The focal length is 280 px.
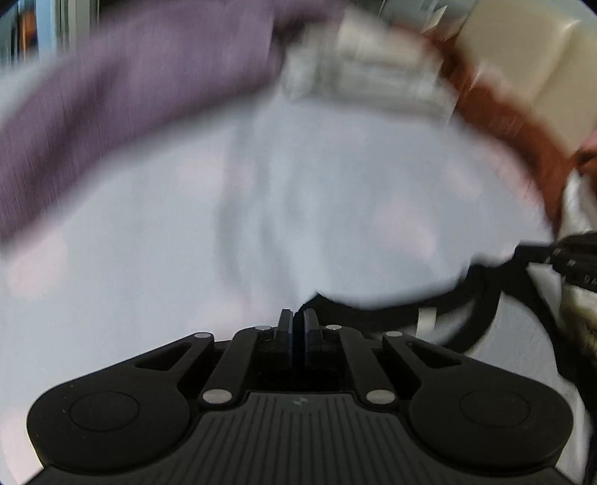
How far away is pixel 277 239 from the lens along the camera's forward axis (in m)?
0.209

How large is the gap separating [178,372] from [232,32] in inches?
15.10

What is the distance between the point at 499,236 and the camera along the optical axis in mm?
303

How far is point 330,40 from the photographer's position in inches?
14.05

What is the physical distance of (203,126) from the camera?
27.3 cm

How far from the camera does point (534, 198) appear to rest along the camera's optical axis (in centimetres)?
39.6

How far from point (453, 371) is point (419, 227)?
21.9cm

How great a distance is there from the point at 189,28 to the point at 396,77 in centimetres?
33.3

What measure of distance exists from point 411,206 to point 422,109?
0.921ft

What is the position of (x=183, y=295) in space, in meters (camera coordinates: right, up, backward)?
(-0.076, -0.029, -0.165)

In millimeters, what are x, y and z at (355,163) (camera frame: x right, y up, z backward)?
(59, 96, -297)

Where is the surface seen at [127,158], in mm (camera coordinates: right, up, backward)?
(-170, 88, -220)

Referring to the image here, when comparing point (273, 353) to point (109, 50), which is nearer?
point (273, 353)

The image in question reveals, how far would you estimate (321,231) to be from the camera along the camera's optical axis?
225 mm

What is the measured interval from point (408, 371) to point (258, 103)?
360mm

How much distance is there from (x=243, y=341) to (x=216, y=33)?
358 millimetres

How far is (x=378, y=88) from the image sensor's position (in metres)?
0.387

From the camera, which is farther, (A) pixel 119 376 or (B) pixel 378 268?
(B) pixel 378 268

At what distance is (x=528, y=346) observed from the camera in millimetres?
208

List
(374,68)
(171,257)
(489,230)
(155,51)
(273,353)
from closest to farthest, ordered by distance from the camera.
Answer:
(273,353), (171,257), (155,51), (489,230), (374,68)

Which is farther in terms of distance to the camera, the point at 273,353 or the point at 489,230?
the point at 489,230

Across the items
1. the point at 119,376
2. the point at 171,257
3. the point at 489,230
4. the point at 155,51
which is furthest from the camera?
the point at 489,230

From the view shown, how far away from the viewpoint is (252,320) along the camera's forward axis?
0.548 feet
